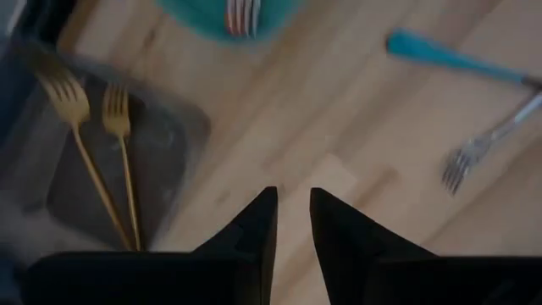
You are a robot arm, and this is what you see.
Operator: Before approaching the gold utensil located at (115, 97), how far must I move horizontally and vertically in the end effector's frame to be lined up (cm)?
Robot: left: 14.6 / up: 2.3
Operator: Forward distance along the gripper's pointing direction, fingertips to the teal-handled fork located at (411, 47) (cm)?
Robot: 14.7
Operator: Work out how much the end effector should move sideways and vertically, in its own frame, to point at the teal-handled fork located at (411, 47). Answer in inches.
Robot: right: 4.1 / up: 2.5
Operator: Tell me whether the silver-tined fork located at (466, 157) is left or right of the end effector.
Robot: right
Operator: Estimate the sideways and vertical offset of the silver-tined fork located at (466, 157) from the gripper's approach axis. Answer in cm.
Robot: right: 16.6 / down: 3.1
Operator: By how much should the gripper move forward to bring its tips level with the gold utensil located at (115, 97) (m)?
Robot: 0.140
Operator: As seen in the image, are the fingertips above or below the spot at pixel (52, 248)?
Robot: above
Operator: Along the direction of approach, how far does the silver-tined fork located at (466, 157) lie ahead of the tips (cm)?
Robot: 13.7
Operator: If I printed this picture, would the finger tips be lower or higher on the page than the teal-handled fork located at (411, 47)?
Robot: lower
